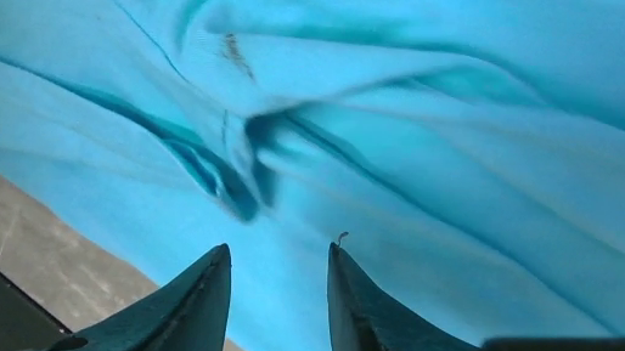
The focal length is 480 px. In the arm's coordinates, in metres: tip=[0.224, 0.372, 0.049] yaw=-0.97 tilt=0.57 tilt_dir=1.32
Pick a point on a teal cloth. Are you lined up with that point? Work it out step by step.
Teal cloth: at (437, 85)
Going straight down, the gripper lands at: (314, 213)
Gap right in the image ~ 0.038 m
Gap up in the image ~ 0.052 m
Image right, in the arm's axes = (cos(yaw), sin(yaw)) = (cos(-0.97), sin(-0.97)) = (0.565, -0.825)
Image up, in the arm's axes = (-sin(yaw), cos(yaw)) = (0.825, 0.565)
Move = gap right * image right + gap up * image up = 0.038 * (0.565, -0.825) + 0.052 * (0.825, 0.565) = (0.064, -0.002) m
New position = tip + move = (0.224, 0.372) + (0.064, -0.002) = (0.288, 0.370) m
Length of the move = sqrt(0.064**2 + (-0.002)**2) = 0.064 m
Lined up (within 0.02 m)? 0.064 >= 0.02, so no
